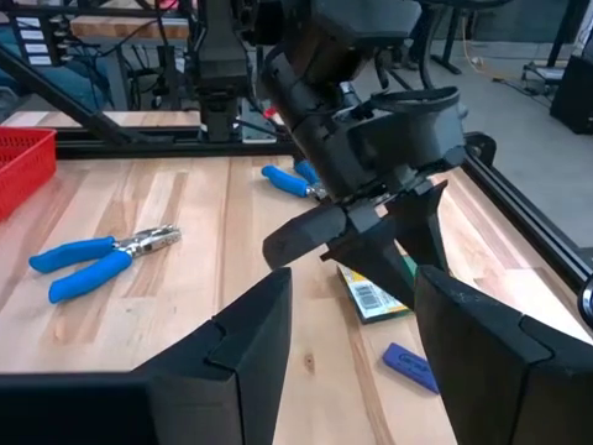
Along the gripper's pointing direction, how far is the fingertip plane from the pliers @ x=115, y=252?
Roughly 262 mm.
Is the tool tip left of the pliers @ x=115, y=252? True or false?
False.
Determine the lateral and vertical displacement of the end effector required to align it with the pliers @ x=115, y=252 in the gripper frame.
216 mm to the left, 114 mm down.
